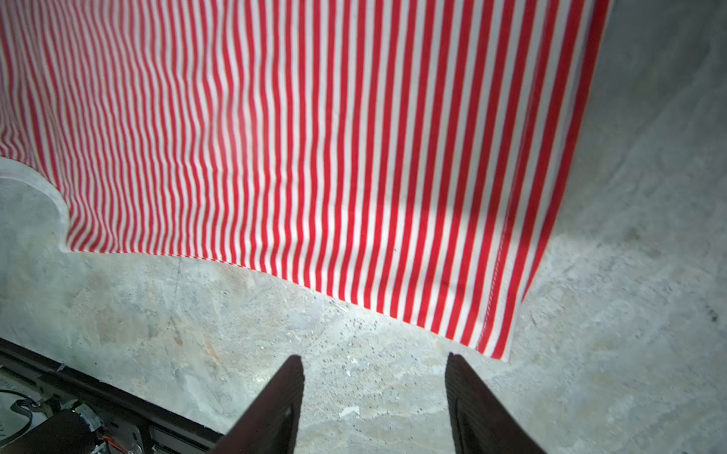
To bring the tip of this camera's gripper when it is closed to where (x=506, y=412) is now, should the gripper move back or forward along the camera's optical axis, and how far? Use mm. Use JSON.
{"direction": "back", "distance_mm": 28}

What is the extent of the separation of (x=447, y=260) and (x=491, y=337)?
0.054m

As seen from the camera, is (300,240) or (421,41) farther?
(300,240)

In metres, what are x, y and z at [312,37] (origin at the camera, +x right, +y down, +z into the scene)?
(-0.036, -0.104, 0.153)

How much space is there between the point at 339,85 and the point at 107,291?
325mm

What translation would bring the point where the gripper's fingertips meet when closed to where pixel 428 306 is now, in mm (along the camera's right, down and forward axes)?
(37, 1, 75)

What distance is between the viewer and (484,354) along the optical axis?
0.166 metres

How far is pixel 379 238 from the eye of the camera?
16.9 centimetres

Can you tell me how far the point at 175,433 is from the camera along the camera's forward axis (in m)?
0.296

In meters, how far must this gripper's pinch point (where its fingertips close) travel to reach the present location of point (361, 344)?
0.104

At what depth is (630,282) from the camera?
0.134m

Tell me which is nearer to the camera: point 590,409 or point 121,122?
point 590,409

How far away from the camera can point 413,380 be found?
18.6 centimetres

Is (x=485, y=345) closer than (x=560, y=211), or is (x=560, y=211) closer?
(x=560, y=211)

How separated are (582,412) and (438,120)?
18.7 cm

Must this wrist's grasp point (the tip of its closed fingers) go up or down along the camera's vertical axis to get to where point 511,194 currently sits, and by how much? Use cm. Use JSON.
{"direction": "up", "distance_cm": 6.5}

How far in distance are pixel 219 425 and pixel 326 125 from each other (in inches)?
5.70

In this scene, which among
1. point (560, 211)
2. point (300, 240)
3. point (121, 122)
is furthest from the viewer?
point (121, 122)

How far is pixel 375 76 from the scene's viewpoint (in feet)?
0.484

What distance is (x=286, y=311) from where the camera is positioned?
0.679 feet

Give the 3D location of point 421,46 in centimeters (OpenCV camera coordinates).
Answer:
(2.6, -8.9, 13.8)

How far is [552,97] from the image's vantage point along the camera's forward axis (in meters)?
0.126

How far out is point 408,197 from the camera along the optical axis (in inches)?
6.20

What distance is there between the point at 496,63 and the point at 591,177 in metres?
0.072

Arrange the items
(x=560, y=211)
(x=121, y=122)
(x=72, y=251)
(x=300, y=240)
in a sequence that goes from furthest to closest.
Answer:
1. (x=72, y=251)
2. (x=121, y=122)
3. (x=300, y=240)
4. (x=560, y=211)

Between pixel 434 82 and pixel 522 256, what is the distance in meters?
0.104

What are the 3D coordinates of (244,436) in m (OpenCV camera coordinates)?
(-0.032, 0.049, 0.063)
